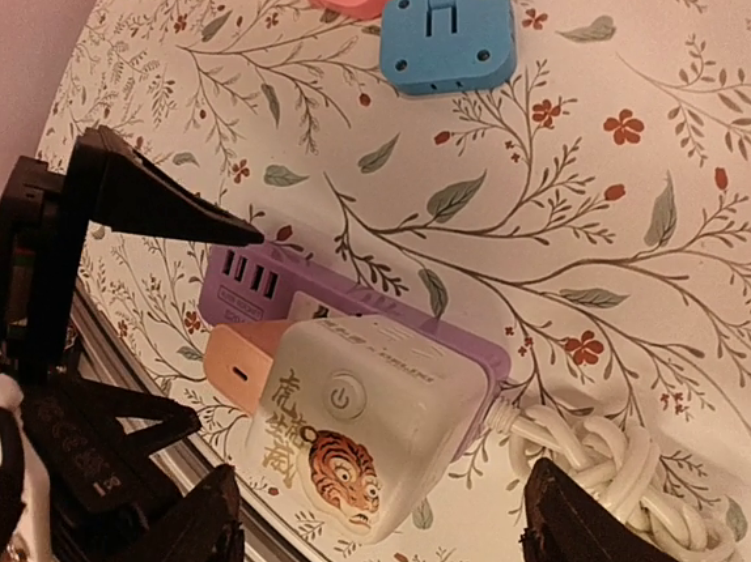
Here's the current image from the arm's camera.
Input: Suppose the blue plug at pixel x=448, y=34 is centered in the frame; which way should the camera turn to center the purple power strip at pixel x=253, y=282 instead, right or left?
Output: Left
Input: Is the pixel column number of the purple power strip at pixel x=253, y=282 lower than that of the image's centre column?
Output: Yes
